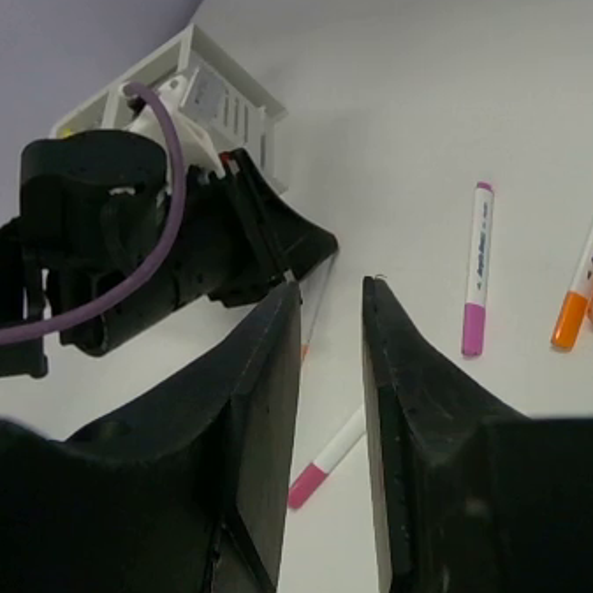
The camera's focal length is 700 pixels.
1. If a laser dot intended for the orange-ended pen seen at (585, 278) fell on the magenta-ended pen seen at (483, 197), would the dot be off to the right or left of where it should be?
left
2. Which piece, right or left, would the magenta-ended pen seen at (483, 197) land in if the picture were sliced top to bottom at a point between the magenta-ended pen seen at (483, 197) and the orange-ended pen seen at (585, 278)?
left
